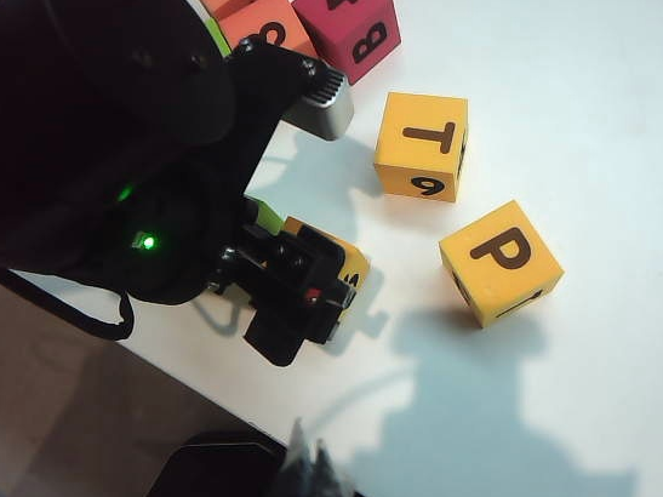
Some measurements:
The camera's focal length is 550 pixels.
> Does pointing the jaws straight at the pink block at pixel <346, 12> require an upward or a downward shift in the gripper camera image?
Up.
> Report the distance the pink block at pixel <346, 12> lies ahead of the fingertips along the gripper's heading. Say it as you would aloud.
Thirty-four centimetres.
